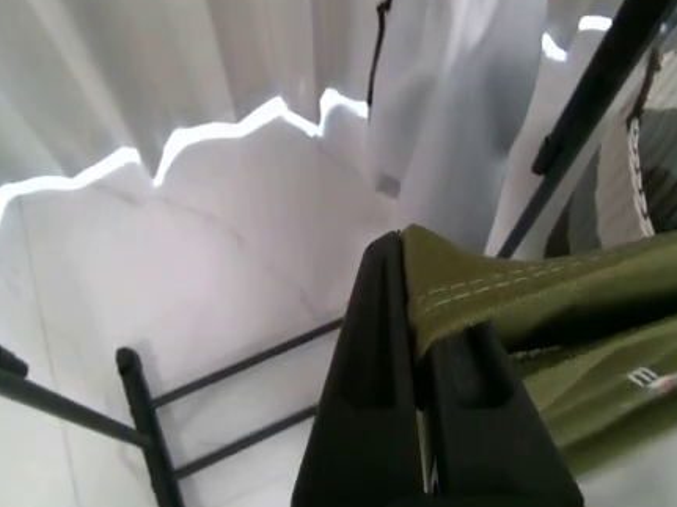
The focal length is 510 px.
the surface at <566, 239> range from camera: 1007 millimetres
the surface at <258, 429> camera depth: 974 millimetres
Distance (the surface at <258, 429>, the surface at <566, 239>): 713 millimetres
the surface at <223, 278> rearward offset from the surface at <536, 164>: 416 millimetres
